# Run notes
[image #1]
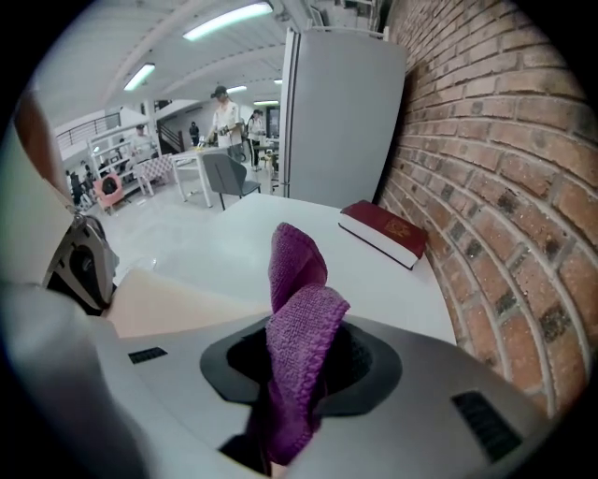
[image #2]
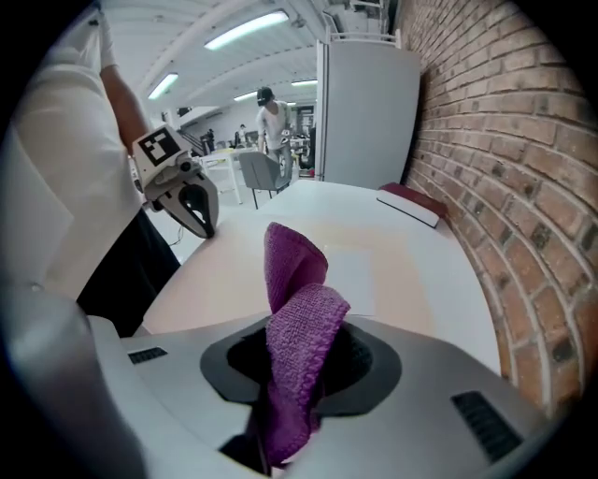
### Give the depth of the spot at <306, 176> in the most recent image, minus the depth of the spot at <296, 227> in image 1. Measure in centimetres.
159.5 cm

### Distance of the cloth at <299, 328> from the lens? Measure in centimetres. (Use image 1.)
6.4 cm

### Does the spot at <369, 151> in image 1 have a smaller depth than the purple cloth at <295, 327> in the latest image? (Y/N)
N

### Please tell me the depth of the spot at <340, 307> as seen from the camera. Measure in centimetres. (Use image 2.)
7.2 cm

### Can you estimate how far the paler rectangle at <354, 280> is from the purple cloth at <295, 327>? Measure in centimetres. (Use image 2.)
18.1 cm

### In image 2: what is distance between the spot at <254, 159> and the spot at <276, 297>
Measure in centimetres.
144.3 cm

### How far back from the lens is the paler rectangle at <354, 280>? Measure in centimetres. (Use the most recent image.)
22.2 cm

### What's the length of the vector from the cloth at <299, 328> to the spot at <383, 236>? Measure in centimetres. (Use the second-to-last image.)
31.4 cm

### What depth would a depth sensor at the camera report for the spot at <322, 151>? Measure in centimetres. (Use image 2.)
81.2 cm

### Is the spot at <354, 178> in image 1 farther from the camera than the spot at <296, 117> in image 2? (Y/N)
N

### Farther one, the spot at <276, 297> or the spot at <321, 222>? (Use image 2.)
the spot at <321, 222>

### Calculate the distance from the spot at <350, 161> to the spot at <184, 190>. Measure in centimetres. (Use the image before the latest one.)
321.9 cm

